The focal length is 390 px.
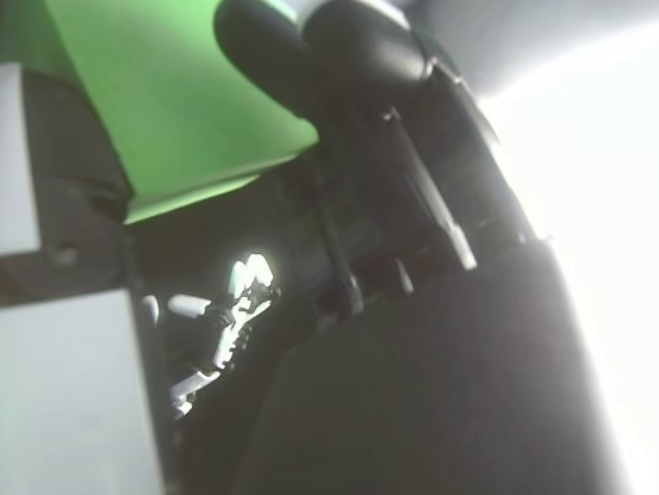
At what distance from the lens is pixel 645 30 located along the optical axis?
0.782ft

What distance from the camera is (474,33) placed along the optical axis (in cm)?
34.2

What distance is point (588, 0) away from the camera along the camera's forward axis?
0.255 meters

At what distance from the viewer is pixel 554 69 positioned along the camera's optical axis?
303mm

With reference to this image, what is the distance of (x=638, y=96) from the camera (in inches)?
10.32

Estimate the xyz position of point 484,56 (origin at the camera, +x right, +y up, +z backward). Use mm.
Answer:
(142, 176, -349)

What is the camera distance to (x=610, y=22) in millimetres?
252

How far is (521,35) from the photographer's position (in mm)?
309

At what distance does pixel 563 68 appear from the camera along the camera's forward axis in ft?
0.972

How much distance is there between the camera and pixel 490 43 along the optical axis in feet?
1.104
